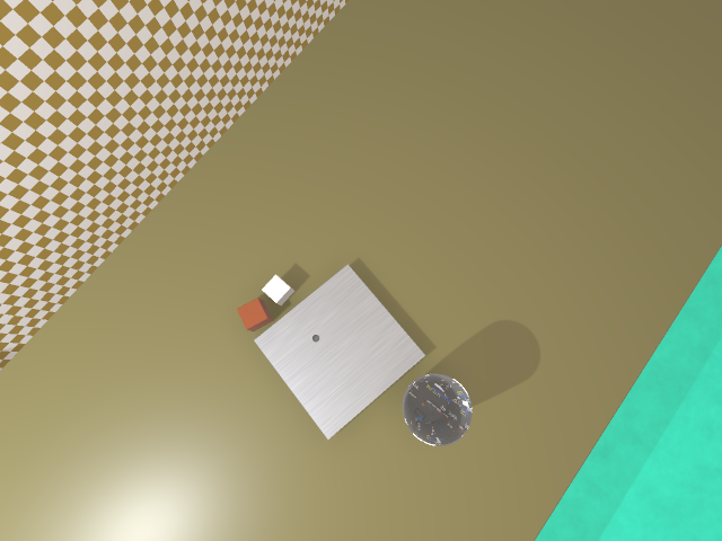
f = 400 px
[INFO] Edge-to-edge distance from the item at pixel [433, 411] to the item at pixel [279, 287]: 0.200 m
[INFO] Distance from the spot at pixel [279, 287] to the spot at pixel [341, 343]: 0.112 m
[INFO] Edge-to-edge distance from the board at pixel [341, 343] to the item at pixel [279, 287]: 0.017 m
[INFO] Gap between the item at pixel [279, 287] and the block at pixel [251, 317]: 0.010 m
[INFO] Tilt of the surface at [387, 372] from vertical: 90°
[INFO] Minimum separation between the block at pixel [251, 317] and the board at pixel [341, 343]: 0.008 m
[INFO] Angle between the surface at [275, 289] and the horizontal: 0°
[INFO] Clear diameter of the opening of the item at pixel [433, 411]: 0.072 m
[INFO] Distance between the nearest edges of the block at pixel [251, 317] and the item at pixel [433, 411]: 0.200 m
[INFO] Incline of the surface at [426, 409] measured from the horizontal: 0°
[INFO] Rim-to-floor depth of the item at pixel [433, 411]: 0.092 m
